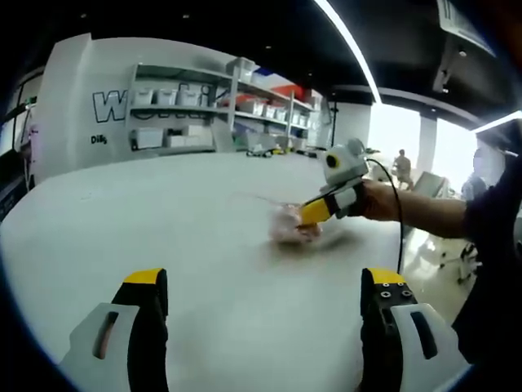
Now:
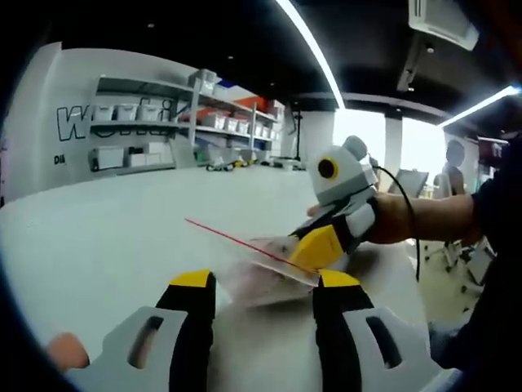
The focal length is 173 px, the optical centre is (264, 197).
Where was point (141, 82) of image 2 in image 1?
[179, 69]
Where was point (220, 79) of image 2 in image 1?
[258, 67]
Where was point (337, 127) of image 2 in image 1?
[373, 121]
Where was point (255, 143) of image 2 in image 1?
[292, 130]
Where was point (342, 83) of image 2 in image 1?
[379, 78]
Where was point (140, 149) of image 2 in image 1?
[179, 131]
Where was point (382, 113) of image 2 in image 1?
[418, 112]
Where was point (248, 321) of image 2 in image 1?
[281, 253]
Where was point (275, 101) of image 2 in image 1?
[312, 91]
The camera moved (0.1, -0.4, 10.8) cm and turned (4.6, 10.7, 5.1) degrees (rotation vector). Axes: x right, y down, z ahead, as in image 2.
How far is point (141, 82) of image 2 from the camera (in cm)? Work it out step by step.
Match in image 1: (179, 69)
Lens distortion: too large to triangulate
Depth ~ 135.9 cm
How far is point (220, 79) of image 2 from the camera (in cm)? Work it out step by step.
Match in image 1: (258, 67)
Lens distortion: too large to triangulate
Depth ~ 294.2 cm
